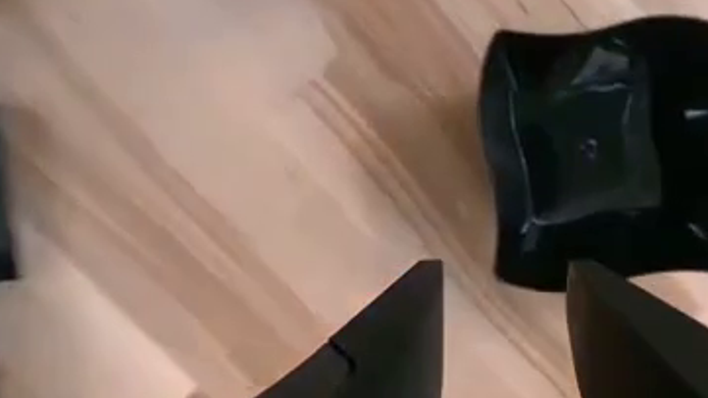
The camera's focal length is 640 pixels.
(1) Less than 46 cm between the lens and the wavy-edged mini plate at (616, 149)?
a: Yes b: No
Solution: a
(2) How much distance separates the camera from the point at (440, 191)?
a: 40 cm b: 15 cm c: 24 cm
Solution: c
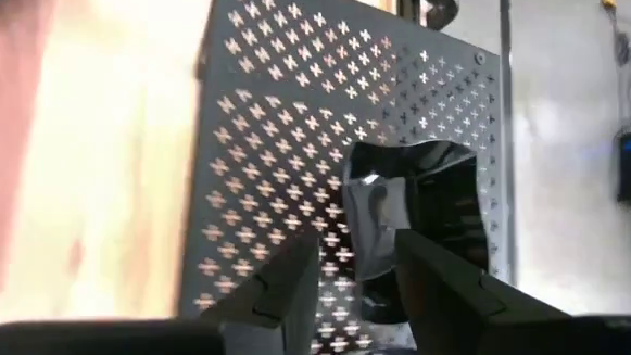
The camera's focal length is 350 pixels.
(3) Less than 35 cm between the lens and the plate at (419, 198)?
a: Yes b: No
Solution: a
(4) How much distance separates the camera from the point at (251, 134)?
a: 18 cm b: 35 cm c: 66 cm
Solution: a
